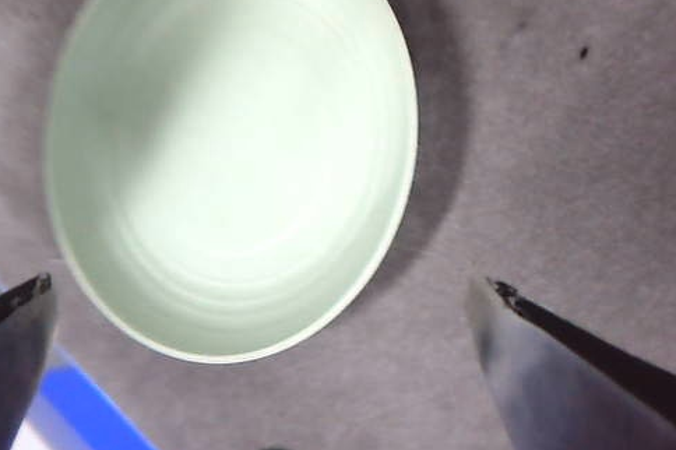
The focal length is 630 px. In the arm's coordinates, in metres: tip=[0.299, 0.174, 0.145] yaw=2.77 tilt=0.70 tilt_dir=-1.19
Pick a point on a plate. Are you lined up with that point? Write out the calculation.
Plate: pixel (226, 130)
Spot straight below the gripper: (428, 274)
Error right in the picture ≈ -0.091 m
Error up in the picture ≈ 0.063 m
Picture right, in the arm's axes = (cos(yaw), sin(yaw)) = (cos(2.77), sin(2.77)) = (-0.932, 0.363)
Picture up, in the arm's axes = (-sin(yaw), cos(yaw)) = (-0.363, -0.932)
Move = error right × picture right + error up × picture up = -0.091 × (-0.932, 0.363) + 0.063 × (-0.363, -0.932) = (0.062, -0.092) m
New position = tip + move = (0.299, 0.174) + (0.062, -0.092) = (0.361, 0.082) m
Distance to move = √(0.062² + (-0.092)²) = 0.111 m
Lined up (within 0.02 m)? 0.111 ≥ 0.02, so no
